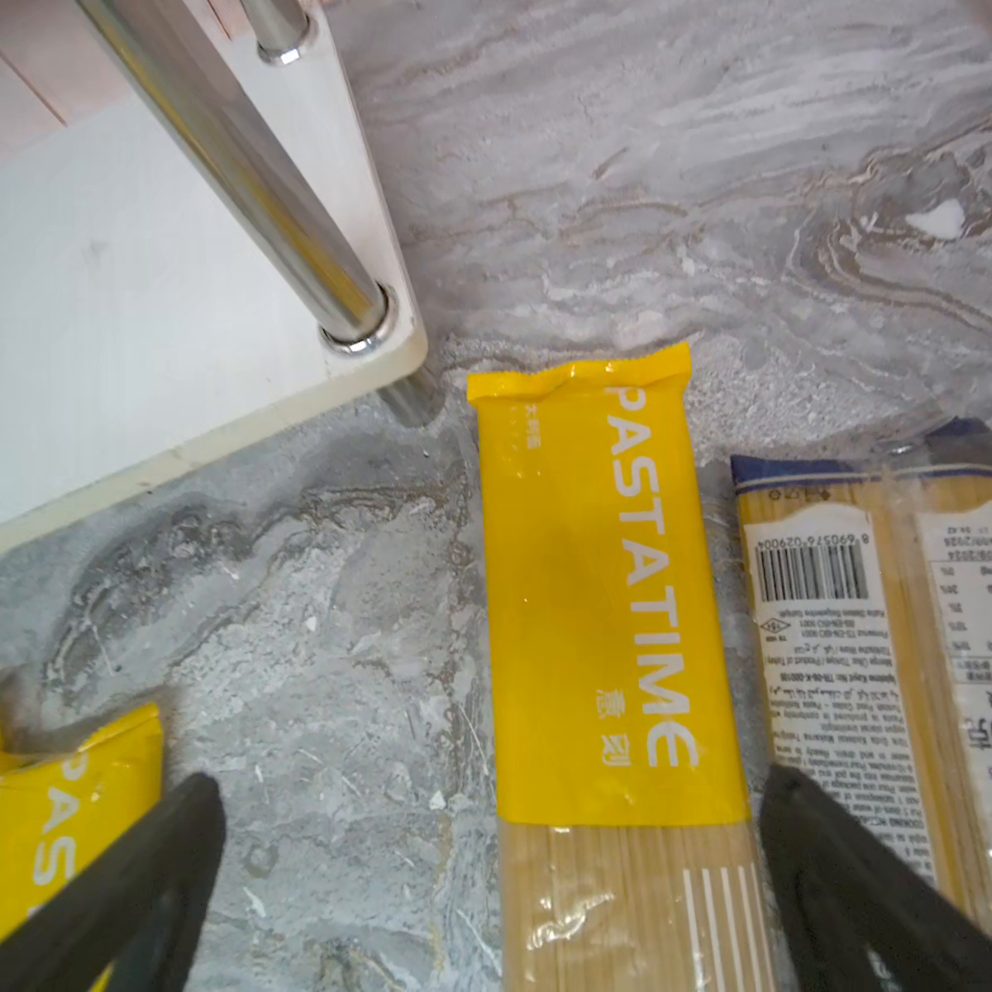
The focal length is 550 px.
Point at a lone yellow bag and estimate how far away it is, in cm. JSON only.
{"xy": [596, 602], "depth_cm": 19.3}
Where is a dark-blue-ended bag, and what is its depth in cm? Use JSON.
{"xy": [914, 643], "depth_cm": 17.1}
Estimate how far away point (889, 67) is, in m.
0.265
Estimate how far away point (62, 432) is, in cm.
21.9
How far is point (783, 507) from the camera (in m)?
0.196
